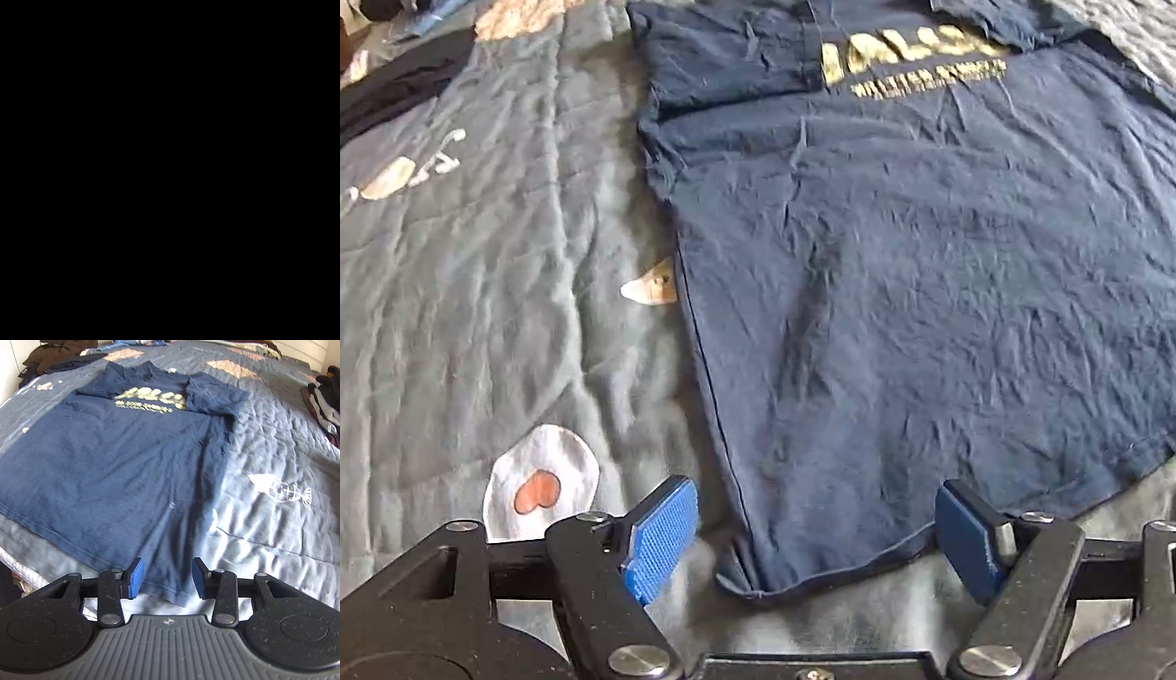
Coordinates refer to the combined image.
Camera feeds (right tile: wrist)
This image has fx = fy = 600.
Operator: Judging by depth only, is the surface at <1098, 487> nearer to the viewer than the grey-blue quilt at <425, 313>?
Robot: yes
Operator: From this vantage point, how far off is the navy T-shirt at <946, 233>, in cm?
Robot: Approximately 33.8 cm.
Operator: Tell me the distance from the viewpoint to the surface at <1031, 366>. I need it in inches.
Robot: Roughly 10.8 in from the viewpoint.
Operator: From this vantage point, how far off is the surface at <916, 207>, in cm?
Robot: It's about 35.2 cm away.
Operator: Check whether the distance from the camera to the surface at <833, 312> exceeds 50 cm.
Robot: no
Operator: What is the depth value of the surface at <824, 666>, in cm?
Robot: Depth: 6.2 cm.
